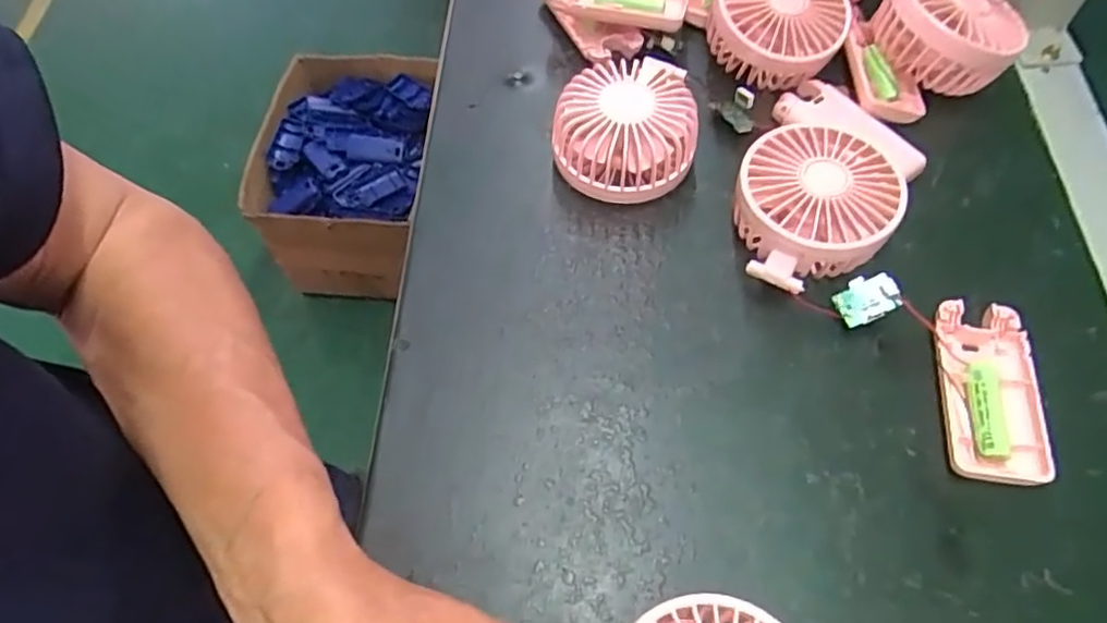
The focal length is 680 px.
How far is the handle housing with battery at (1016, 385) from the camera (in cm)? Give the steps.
Edge pixels: (991, 303), (1015, 485)
True span ≈ 9.3 cm
Apparent span = √((1015 − 991)² + (485 − 303)²) = 184 px
Depth = focal length × true span ÷ apparent span = 680 × 9.3 ÷ 184 = 34.4 cm
